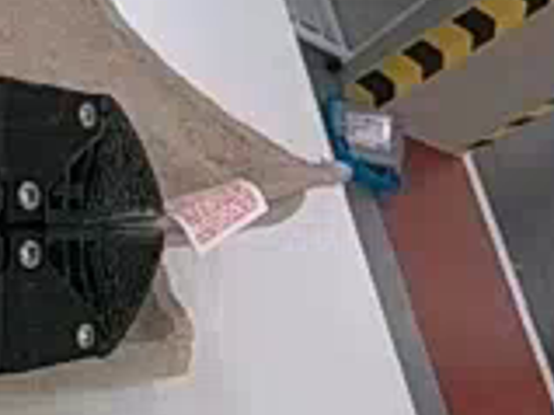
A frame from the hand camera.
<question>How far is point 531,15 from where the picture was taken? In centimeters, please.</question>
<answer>217 centimeters, roughly.</answer>
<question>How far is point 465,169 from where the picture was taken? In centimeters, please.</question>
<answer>309 centimeters, roughly.</answer>
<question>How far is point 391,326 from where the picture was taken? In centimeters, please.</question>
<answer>207 centimeters, roughly.</answer>
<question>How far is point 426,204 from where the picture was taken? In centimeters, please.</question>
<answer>263 centimeters, roughly.</answer>
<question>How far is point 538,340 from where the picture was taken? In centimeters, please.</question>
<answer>288 centimeters, roughly.</answer>
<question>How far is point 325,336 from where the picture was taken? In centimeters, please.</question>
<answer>41 centimeters, roughly.</answer>
